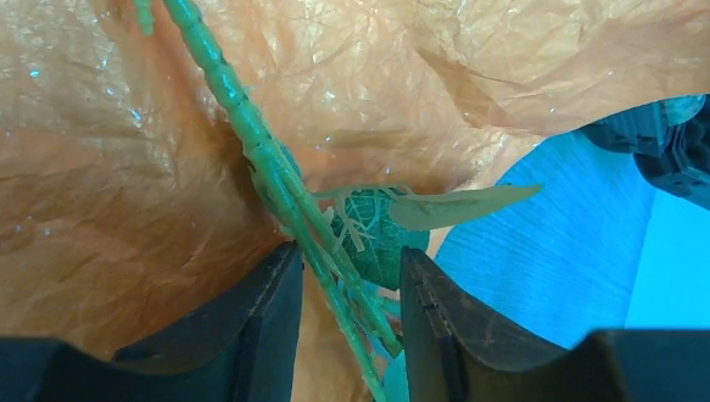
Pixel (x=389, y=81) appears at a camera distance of 16.6 cm.
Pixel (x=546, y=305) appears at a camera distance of 36.1 cm.
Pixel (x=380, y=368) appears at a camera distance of 16.1 cm.
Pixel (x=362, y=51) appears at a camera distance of 15.5 cm.
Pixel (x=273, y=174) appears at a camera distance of 13.1 cm.
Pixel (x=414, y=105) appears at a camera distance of 17.8 cm.
